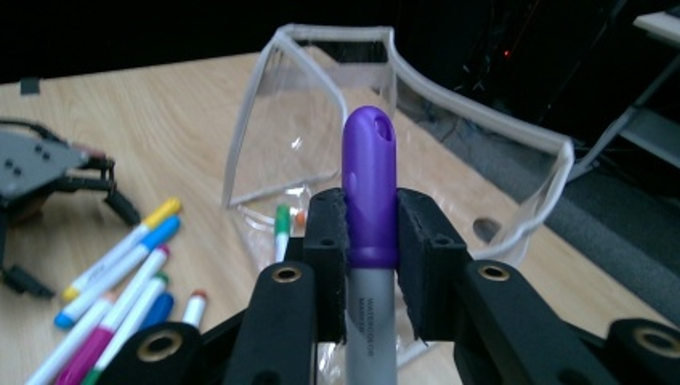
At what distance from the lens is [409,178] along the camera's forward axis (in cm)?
50.7

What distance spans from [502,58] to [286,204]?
1951mm

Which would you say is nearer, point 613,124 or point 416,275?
point 416,275

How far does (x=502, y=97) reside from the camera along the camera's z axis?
2.030 m

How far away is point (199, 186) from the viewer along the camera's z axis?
0.425 meters

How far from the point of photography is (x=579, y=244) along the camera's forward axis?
1420 millimetres

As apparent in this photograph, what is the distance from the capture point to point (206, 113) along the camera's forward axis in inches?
20.92

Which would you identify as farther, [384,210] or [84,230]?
[84,230]

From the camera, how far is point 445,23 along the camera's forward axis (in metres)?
1.545

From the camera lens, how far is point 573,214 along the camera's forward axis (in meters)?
1.548

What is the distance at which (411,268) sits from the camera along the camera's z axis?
0.291 feet

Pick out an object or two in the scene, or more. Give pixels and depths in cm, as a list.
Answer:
- purple marker (369,196): 11.0 cm

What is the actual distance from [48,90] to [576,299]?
0.758m

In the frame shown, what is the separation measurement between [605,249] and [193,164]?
1.635 metres

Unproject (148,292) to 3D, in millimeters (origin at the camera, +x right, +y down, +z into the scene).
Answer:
(-170, 89, 309)

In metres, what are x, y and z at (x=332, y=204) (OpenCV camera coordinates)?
(-0.002, 0.004, 0.103)

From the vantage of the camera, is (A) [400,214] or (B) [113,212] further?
(B) [113,212]

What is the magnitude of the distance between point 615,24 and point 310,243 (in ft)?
6.569
